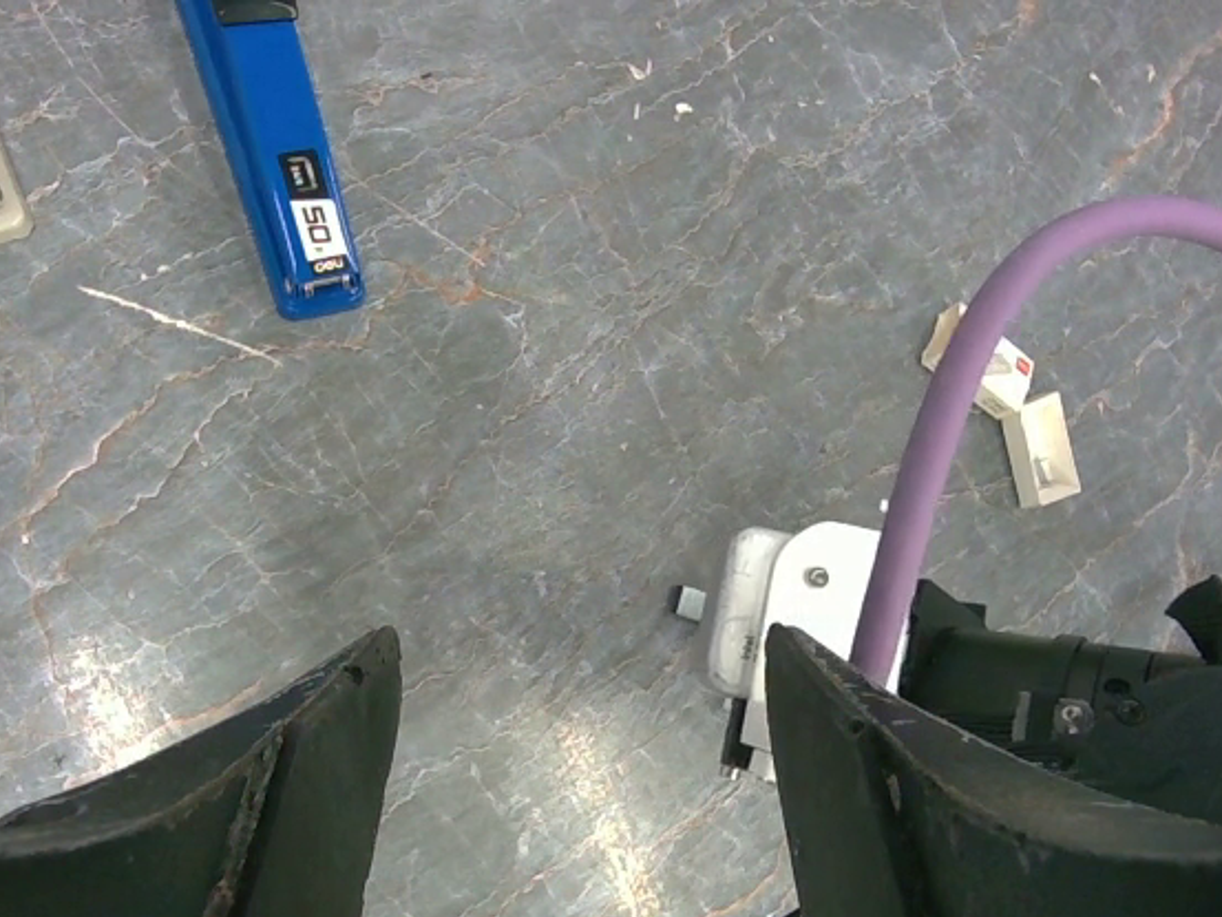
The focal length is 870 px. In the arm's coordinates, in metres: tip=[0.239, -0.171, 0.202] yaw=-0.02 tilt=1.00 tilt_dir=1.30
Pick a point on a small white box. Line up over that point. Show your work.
Small white box: pixel (1037, 436)
Spot straight below the gripper: (407, 627)
Offset right in the image ~ 0.308 m
Offset up in the image ~ 0.090 m
Image right, in the arm's axes = (cos(yaw), sin(yaw)) = (cos(-0.02), sin(-0.02)) = (1.000, -0.020)
Image up, in the arm's axes = (-sin(yaw), cos(yaw)) = (0.020, 1.000)
Move = offset right * image right + offset up * image up = 0.308 * (1.000, -0.020) + 0.090 * (0.020, 1.000) = (0.310, 0.084) m
Target = tip + move = (0.239, -0.171) + (0.310, 0.084) = (0.549, -0.087) m
Distance to move = sqrt(0.310**2 + 0.084**2) = 0.321 m
Lined up before the move (within 0.02 m)? 0.321 >= 0.02, so no
